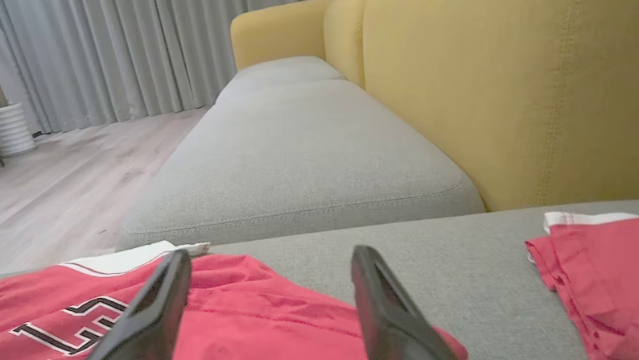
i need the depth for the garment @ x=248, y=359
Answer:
approx. 20.7 centimetres
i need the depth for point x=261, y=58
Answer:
approx. 276.2 centimetres
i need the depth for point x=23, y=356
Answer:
approx. 23.8 centimetres
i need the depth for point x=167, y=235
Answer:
approx. 55.0 centimetres
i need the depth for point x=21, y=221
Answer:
approx. 155.3 centimetres
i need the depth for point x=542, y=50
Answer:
approx. 50.3 centimetres
